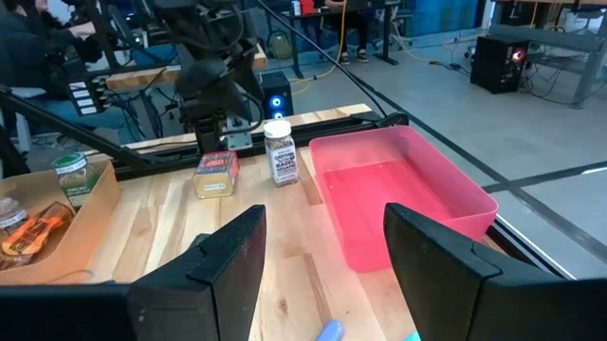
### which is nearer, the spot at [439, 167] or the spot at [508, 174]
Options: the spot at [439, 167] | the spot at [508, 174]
the spot at [439, 167]

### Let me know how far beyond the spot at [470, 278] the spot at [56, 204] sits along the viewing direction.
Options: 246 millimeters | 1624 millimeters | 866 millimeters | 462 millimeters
462 millimeters

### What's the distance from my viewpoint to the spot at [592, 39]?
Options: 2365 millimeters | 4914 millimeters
2365 millimeters

